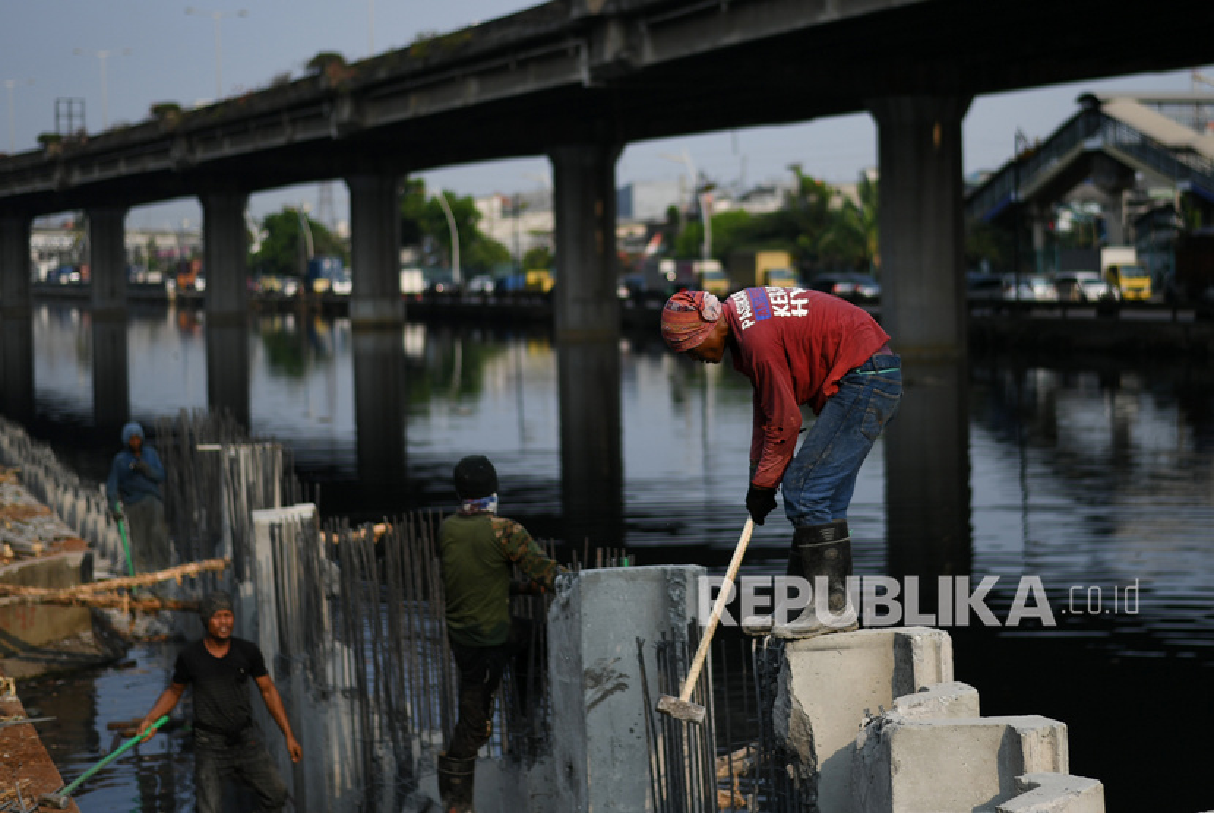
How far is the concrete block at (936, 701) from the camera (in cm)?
593.8
